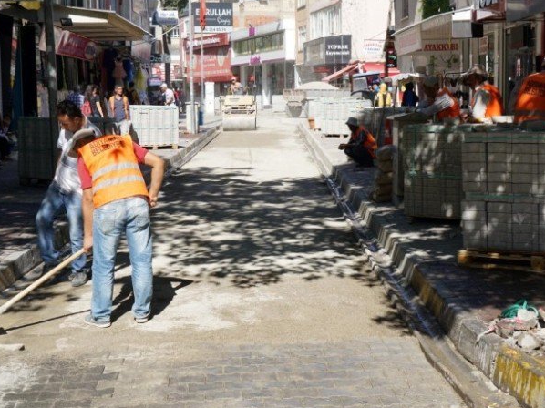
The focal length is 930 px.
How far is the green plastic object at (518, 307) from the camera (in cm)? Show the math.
Opposite edges: (499, 316), (537, 313)
Physical span: about 25.9 cm
Span in pixels = sqrt((537 - 499)^2 + (316 - 313)^2) = 38 px
Distance = focal length * physical span / span in pixels = 930 * 25.9 / 38 = 633.9 cm
